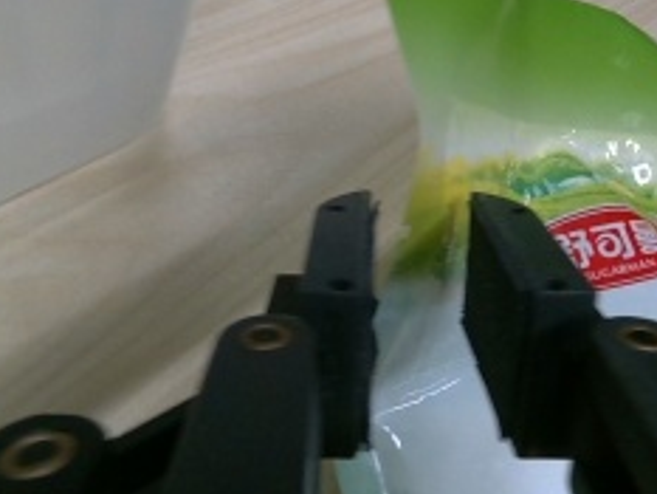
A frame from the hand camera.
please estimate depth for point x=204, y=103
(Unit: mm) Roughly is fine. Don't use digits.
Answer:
one hundred seventy millimetres
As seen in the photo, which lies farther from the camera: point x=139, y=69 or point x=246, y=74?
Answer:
point x=246, y=74
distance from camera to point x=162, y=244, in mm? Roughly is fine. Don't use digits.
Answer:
one hundred fifty-two millimetres
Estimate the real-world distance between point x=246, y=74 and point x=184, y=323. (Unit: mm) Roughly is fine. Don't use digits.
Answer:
seventy-five millimetres
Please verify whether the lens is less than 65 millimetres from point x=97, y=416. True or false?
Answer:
false
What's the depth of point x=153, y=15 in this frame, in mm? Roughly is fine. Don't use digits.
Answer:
one hundred fourteen millimetres
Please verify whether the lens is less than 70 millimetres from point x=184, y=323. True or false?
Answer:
false
